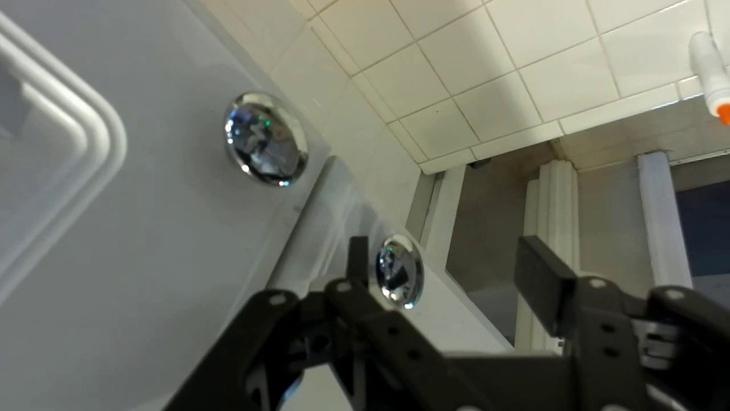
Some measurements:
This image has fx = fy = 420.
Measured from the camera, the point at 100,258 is 10.6 centimeters away.
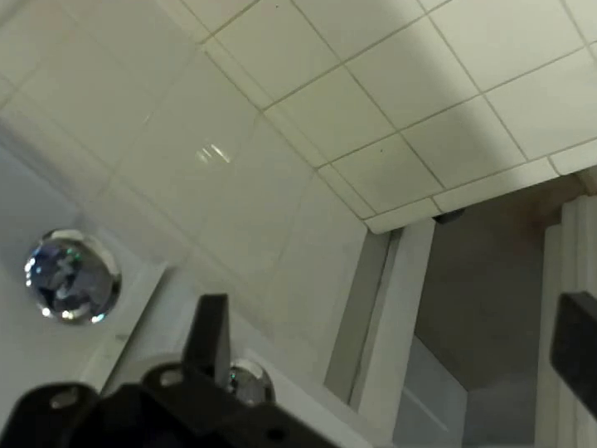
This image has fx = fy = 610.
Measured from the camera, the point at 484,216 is 218.2 centimeters away.
